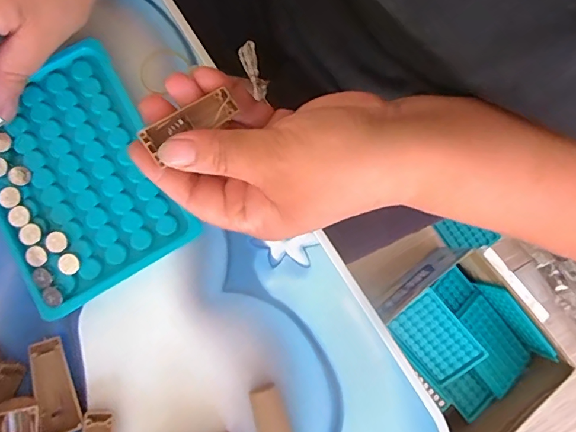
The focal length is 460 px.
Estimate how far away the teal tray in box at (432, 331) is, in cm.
72.3
